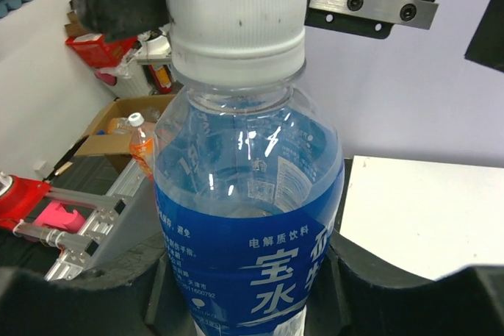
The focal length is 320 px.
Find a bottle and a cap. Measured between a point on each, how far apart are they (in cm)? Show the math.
Bottle: at (249, 165), depth ≈ 7.6 cm
Cap: at (236, 38), depth ≈ 6.6 cm
Offset across the image ≈ 2.6 cm
Depth offset = 7.6 - 6.6 = 1.0 cm
Total distance = √(offset across the image² + depth offset²) = √(2.6² + 1.0²) = 2.8 cm
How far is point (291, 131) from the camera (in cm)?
7.9
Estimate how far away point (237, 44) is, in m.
0.07
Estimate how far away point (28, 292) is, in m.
0.04
